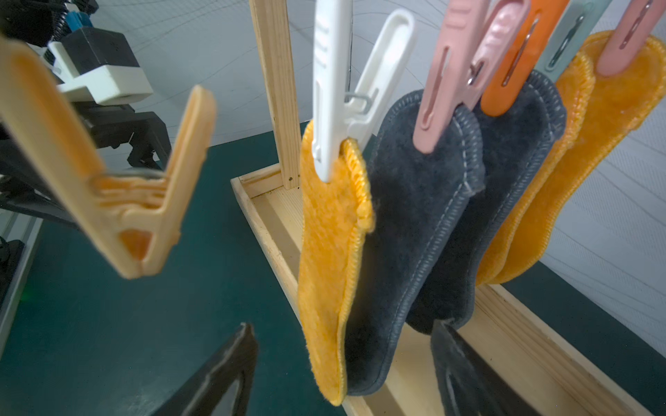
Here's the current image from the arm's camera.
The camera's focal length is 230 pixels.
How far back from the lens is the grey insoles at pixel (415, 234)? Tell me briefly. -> Roughly 11.3 cm.
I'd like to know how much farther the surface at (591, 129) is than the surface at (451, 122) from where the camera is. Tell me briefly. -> 3.7 cm farther.
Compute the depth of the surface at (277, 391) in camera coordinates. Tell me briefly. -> The depth is 27.3 cm.
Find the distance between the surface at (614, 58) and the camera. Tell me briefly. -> Depth: 10.7 cm.
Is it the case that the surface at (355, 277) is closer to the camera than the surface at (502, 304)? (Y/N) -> Y
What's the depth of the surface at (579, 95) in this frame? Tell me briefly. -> Depth: 10.9 cm.
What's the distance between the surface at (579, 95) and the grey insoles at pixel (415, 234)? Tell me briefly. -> The distance is about 9.8 cm.
